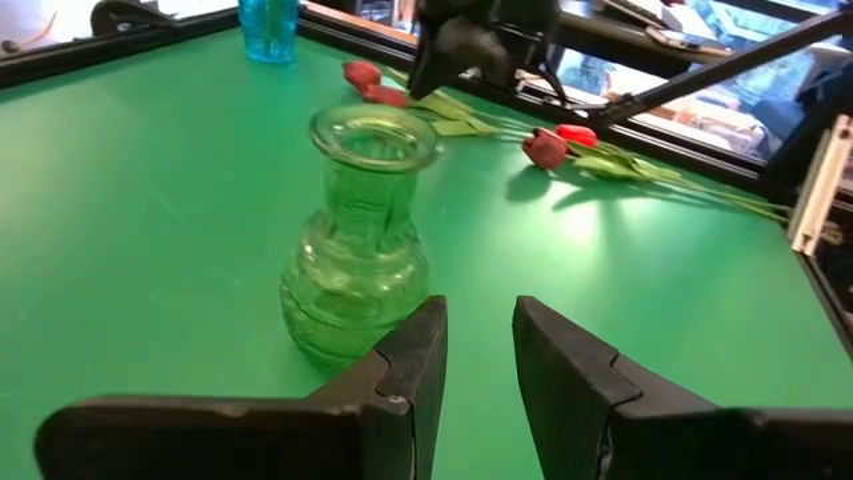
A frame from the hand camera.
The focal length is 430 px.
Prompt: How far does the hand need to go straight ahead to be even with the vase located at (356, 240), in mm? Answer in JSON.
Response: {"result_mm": 74}

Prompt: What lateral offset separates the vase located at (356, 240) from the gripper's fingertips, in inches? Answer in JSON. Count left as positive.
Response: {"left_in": 1.6}

